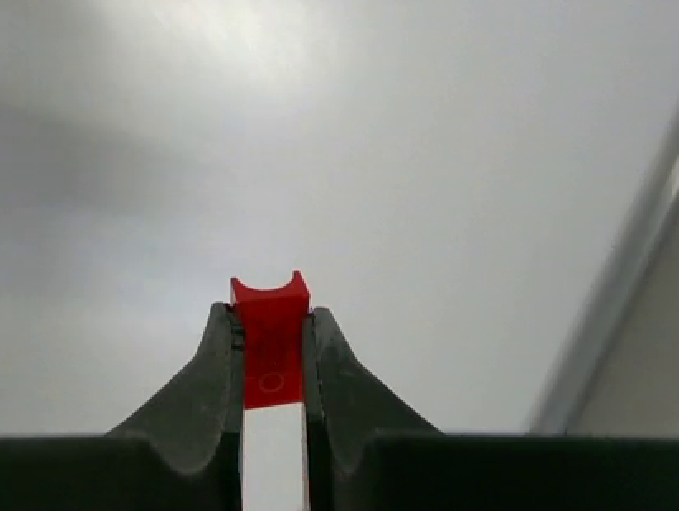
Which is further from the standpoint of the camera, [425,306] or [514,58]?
[425,306]

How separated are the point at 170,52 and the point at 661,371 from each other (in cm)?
36.8

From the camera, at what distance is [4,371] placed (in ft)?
0.822

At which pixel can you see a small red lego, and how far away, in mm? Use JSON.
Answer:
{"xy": [270, 296], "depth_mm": 131}

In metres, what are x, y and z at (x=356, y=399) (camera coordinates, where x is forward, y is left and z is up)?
(0.091, -0.002, -0.020)

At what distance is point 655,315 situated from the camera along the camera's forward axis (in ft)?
1.406

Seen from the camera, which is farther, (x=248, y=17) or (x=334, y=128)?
(x=334, y=128)

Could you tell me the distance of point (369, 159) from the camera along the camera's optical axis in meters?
0.280

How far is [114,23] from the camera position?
21.9cm

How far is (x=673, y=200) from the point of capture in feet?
1.234

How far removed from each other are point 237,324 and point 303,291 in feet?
0.051

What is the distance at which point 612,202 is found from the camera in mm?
347

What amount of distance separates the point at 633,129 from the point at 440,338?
0.142m

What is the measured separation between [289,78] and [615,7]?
16.0 cm

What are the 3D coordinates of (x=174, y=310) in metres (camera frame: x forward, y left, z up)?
(0.270, 0.070, -0.023)

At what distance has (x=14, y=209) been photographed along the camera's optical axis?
9.01 inches

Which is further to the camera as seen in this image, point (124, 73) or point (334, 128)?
point (334, 128)

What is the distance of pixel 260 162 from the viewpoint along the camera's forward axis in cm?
26.0
